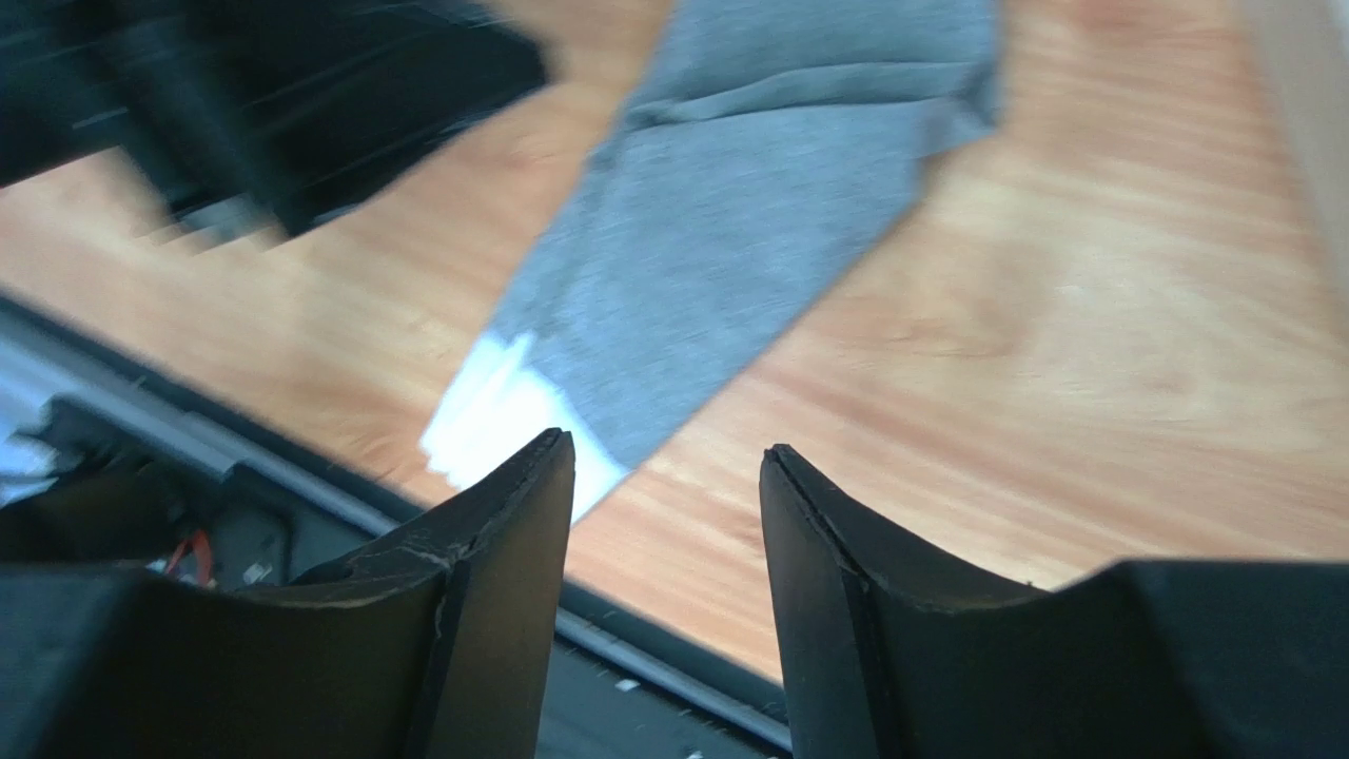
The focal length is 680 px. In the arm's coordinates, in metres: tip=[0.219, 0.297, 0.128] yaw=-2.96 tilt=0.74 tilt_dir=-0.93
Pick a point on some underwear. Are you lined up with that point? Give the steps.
Underwear: pixel (744, 238)
Going straight down, the gripper lands at: (783, 355)
Error right in the picture ≈ -0.015 m
Error up in the picture ≈ 0.042 m
Picture right, in the arm's axes = (cos(yaw), sin(yaw)) = (cos(-2.96), sin(-2.96)) = (-0.984, -0.181)
Picture up, in the arm's axes = (-sin(yaw), cos(yaw)) = (0.181, -0.984)
Move = error right · picture right + error up · picture up = -0.015 · (-0.984, -0.181) + 0.042 · (0.181, -0.984) = (0.022, -0.039) m
Goal = tip + move = (0.219, 0.297) + (0.022, -0.039) = (0.241, 0.258) m
Distance to move = √(0.022² + (-0.039)²) = 0.045 m
Lined up (within 0.02 m)? 0.045 ≥ 0.02, so no
